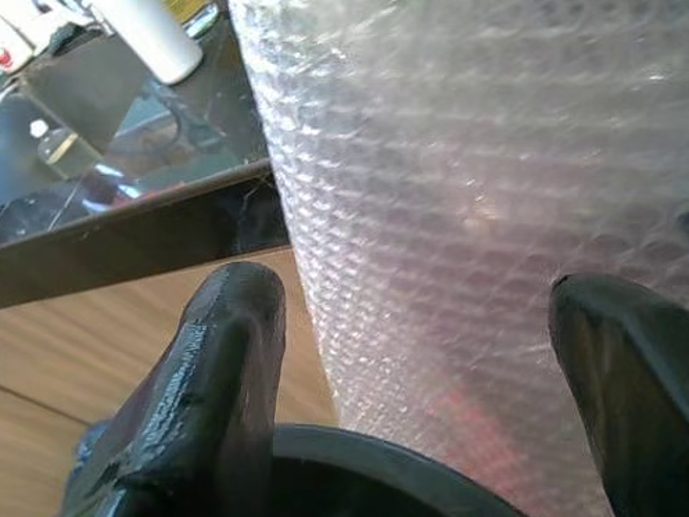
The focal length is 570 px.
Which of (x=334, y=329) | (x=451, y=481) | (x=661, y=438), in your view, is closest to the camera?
(x=661, y=438)

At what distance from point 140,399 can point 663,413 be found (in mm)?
61

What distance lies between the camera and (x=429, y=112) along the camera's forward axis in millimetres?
117

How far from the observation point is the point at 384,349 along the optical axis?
0.20 m

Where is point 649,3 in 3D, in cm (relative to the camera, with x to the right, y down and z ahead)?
(4.6, -3.8, 8.1)

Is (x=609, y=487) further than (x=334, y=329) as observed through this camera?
No

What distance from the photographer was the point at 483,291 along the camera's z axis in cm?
14.6

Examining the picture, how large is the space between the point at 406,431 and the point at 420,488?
93 millimetres

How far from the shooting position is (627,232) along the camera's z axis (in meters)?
0.11

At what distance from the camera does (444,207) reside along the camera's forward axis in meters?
0.14

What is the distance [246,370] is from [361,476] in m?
0.09

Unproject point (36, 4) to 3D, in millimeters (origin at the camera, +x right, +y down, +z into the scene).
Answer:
(-490, -404, 900)

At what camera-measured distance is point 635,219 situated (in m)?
0.10

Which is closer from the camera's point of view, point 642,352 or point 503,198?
point 642,352

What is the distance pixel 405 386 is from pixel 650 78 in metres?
0.14

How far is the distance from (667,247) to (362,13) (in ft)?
0.24

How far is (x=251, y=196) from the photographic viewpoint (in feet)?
1.29

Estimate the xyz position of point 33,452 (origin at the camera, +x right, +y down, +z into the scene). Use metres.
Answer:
(-0.516, 0.323, 0.965)

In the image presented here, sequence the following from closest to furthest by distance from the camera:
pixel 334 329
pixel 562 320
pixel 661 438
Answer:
pixel 661 438, pixel 562 320, pixel 334 329

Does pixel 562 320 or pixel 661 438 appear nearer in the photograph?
pixel 661 438

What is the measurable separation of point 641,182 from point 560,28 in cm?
3.1

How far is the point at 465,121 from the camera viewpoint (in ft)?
0.37

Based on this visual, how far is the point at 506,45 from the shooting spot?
0.10 m
